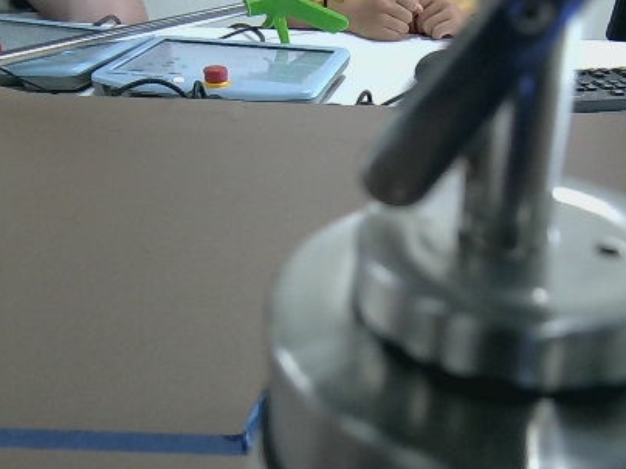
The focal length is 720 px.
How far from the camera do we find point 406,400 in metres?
0.12

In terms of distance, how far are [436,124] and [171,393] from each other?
0.23m

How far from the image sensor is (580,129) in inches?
22.90

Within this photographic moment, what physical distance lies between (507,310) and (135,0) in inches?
58.43

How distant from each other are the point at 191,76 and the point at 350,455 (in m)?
0.85

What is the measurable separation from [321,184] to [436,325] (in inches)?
14.49

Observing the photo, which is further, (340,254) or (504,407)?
(340,254)

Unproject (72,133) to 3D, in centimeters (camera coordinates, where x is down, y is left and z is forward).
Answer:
(-7.6, 18.1, 56.2)

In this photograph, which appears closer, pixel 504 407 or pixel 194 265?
pixel 504 407

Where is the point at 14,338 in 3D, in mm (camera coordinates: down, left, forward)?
(48, 136, 339)

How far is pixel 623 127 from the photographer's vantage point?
0.58 meters

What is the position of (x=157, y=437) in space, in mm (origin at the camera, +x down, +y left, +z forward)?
(79, 60, 282)

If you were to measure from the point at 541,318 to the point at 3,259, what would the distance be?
0.35m

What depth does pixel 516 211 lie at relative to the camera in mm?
122

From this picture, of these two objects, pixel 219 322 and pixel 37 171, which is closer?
pixel 219 322

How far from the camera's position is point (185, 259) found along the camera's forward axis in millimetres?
400

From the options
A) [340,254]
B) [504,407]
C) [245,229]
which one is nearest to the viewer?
[504,407]

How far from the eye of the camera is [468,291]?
121 mm

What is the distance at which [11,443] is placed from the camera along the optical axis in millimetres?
281

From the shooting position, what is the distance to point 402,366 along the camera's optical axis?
0.12 metres

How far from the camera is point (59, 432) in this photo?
28.5cm

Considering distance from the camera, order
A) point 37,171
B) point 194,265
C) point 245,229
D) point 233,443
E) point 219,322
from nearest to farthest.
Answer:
point 233,443, point 219,322, point 194,265, point 245,229, point 37,171
